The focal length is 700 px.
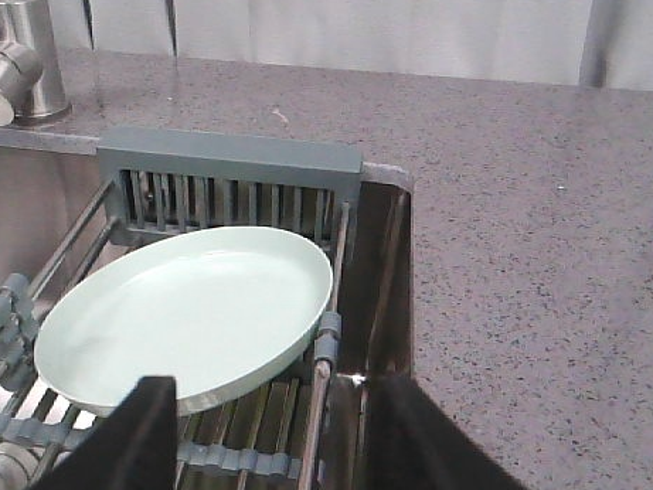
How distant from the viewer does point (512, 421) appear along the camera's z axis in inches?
12.43

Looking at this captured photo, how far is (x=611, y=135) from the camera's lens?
21.96 inches

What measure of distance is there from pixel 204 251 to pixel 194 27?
0.26m

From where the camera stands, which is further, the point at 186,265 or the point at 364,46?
the point at 364,46

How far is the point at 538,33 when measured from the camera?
2.029 ft

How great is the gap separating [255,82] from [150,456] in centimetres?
55.4

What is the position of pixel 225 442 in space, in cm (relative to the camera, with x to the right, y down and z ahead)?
(-5.7, 11.2, 39.5)

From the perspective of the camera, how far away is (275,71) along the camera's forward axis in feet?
2.10

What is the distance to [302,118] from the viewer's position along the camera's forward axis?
565 millimetres

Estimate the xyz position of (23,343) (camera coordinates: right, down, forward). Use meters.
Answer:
(-0.177, 0.057, 0.402)

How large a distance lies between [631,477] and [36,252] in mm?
469

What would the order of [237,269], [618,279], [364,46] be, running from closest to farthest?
[618,279] → [237,269] → [364,46]

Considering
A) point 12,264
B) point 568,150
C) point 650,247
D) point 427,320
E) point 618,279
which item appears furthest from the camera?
point 12,264

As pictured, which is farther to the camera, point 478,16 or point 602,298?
point 478,16

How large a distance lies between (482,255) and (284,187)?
16.0 cm

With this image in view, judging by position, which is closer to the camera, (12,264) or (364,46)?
(12,264)

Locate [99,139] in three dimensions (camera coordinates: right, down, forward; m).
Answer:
(-0.170, -0.080, 0.522)

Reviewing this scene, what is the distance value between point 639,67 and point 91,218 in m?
0.47

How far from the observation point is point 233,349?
40.8 cm

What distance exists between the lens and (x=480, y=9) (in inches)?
24.20

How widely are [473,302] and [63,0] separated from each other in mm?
493

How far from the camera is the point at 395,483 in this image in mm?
104

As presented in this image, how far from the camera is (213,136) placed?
0.53 metres
